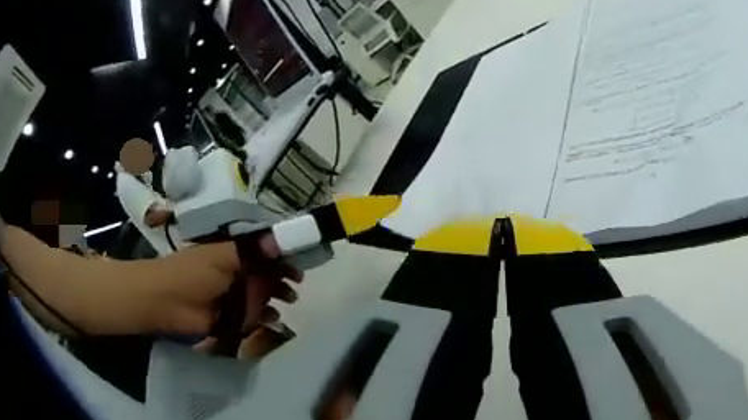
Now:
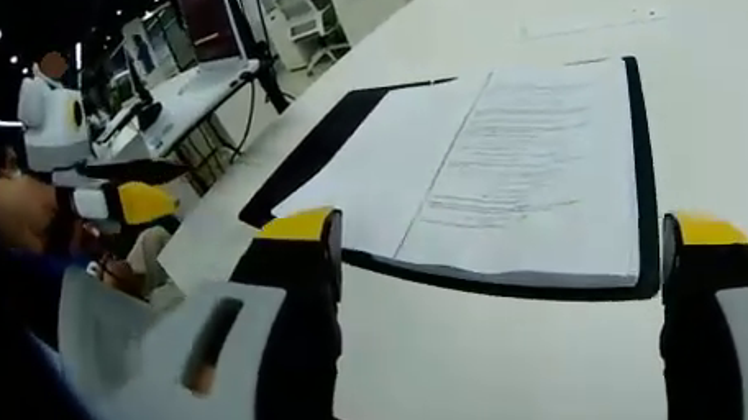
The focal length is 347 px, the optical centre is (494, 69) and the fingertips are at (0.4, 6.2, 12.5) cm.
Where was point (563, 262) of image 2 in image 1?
out of view
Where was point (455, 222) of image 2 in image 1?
[605, 171]
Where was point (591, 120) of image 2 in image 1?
[720, 10]
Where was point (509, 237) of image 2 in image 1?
[678, 168]
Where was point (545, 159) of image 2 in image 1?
[686, 67]
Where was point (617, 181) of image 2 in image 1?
out of view
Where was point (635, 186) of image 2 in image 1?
out of view
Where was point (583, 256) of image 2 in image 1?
out of view
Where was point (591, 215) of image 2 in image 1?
out of view
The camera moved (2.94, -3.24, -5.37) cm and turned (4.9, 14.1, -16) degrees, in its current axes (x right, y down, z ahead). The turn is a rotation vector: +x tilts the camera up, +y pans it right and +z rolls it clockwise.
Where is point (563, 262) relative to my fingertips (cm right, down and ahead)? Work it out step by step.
Same point in image 1: out of view, so can't triangulate
Estimated depth: about 20.4 cm
Right of the camera: about 4.6 cm
Down from the camera: about 12.9 cm
From the fingertips = (right, down, depth) - fingertips = (4.6, 12.9, 20.4) - (0.4, 6.2, 12.5) = (4.2, 6.7, 7.9) cm
Between the fingers? no
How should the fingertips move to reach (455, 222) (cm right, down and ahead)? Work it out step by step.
Same point in image 1: (605, 171)
Lens distortion: too large to triangulate
Estimated depth: about 26.5 cm
Right of the camera: about -3.2 cm
Down from the camera: about 12.6 cm
From the fingertips = (right, down, depth) - fingertips = (-3.2, 12.6, 26.5) - (0.4, 6.2, 12.5) = (-3.6, 6.4, 14.0) cm
Between the fingers? no
